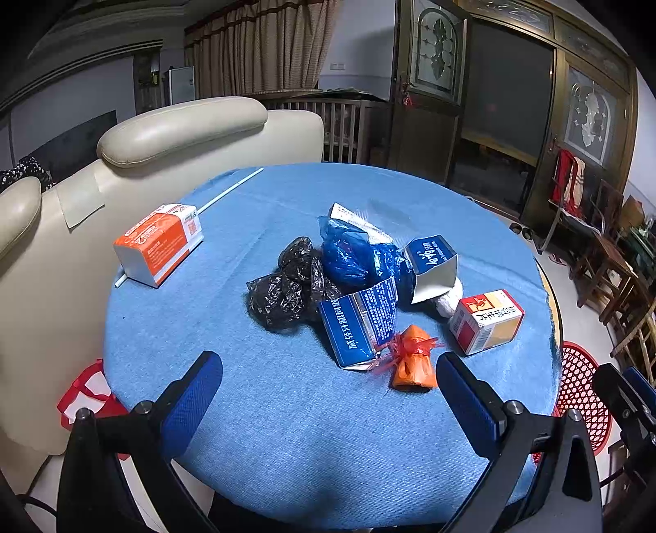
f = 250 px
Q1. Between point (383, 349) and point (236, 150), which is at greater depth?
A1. point (236, 150)

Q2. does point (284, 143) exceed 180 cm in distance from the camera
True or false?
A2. false

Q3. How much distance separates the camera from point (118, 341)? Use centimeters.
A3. 25.5

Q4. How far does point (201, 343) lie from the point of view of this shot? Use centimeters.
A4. 27.1

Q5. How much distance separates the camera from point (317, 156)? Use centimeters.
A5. 102.6

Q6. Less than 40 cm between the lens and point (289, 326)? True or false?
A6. true

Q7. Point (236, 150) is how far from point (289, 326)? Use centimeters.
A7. 66.8

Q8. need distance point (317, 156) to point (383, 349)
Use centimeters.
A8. 98.5

